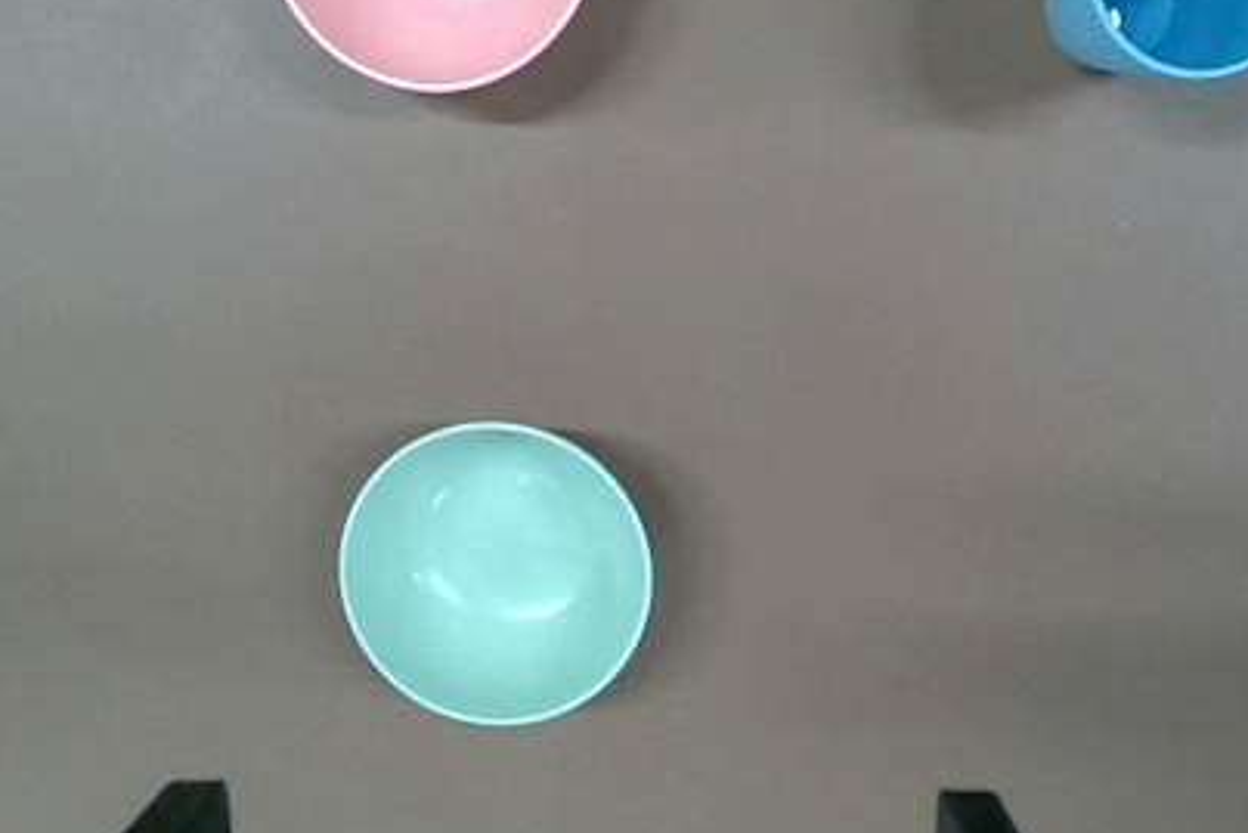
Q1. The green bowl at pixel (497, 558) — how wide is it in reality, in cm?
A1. Approx. 13.7 centimeters

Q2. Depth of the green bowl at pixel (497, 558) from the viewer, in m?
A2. Approx. 0.563 meters

